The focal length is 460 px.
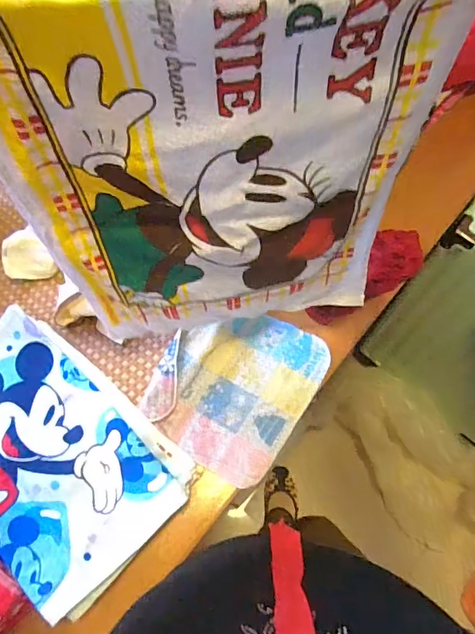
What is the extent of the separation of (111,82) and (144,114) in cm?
3.0

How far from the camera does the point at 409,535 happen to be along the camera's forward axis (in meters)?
1.172

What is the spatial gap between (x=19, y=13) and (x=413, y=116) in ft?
0.887

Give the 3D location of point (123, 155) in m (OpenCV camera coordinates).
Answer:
(-0.088, -0.123, 0.351)

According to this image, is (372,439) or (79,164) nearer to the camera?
(79,164)

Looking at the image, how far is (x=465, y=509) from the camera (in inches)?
46.90

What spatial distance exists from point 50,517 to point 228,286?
33.7 centimetres

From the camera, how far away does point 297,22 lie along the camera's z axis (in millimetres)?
280

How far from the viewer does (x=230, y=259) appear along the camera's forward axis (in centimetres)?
45.9

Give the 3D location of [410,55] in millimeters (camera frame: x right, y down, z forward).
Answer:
(112, -169, 313)

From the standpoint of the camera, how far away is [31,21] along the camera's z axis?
10.23 inches

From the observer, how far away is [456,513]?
1.196 metres

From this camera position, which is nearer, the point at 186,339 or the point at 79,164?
the point at 79,164

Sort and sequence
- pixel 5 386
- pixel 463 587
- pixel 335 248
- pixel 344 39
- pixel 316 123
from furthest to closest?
pixel 463 587, pixel 5 386, pixel 335 248, pixel 316 123, pixel 344 39

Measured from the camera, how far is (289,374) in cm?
65.1

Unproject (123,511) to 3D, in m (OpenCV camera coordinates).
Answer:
(-0.137, 0.234, 0.528)

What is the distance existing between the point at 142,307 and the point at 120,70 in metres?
0.263

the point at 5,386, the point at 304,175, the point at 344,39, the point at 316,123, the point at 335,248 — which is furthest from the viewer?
the point at 5,386

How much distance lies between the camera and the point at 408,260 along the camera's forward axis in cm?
69.7

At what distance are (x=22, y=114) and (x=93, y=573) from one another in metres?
0.463

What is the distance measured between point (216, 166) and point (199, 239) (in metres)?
0.079

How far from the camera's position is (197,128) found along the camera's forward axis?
0.342 m

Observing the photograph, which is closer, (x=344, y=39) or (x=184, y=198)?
(x=344, y=39)
